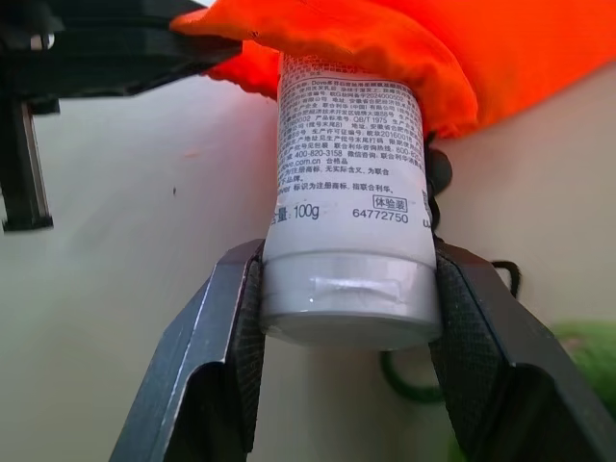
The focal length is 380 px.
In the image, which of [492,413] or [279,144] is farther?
[279,144]

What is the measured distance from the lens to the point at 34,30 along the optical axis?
0.343 feet

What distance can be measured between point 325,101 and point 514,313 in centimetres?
6.1

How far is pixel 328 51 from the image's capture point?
0.095 metres

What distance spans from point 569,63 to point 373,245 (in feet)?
0.390

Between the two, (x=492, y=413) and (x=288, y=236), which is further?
(x=288, y=236)

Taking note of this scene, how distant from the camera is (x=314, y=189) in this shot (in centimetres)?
8.3

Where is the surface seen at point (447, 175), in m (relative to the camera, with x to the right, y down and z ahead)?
(0.045, -0.017, 0.122)

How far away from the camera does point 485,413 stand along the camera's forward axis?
61 millimetres

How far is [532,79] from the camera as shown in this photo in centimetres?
13.4

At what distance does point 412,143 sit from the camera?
9.3cm

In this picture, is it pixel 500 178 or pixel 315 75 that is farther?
pixel 500 178

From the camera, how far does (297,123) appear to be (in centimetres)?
9.4

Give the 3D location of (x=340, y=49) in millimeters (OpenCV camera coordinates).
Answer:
(9, -44, 94)

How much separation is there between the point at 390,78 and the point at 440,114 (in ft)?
0.069

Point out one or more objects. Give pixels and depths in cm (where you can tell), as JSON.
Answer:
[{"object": "fuzzy green ball", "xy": [587, 357], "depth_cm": 8.4}, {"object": "dark cord", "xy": [514, 276]}]

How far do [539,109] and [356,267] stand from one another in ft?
0.349

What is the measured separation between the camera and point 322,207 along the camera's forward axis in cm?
8.0
